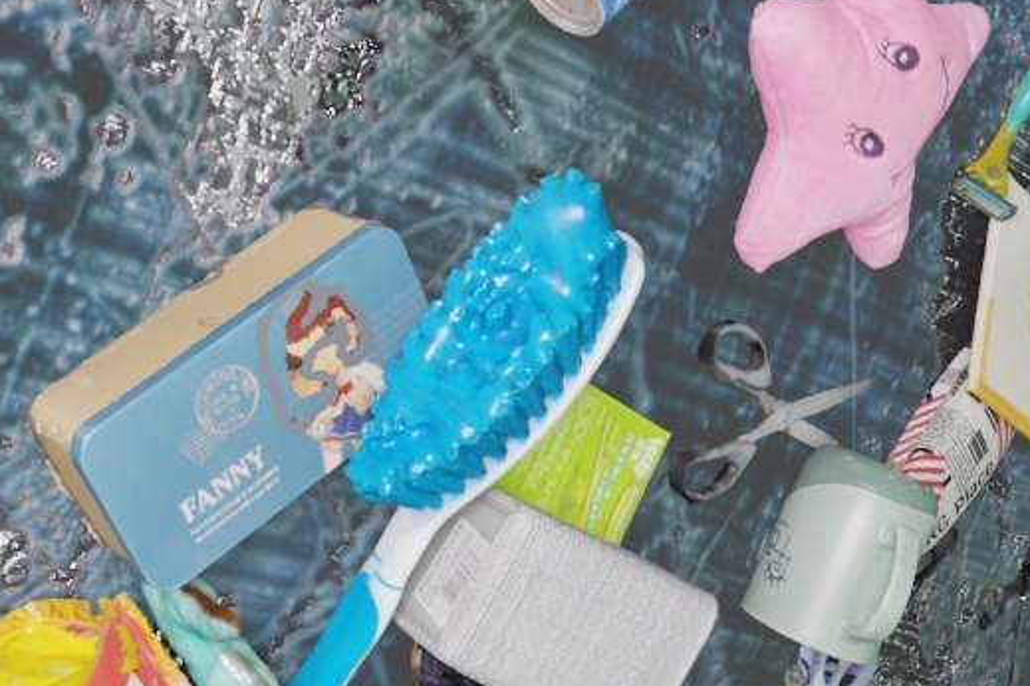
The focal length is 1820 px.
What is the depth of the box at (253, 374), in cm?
76.2
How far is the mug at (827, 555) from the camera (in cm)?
102.3
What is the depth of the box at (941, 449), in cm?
111.9
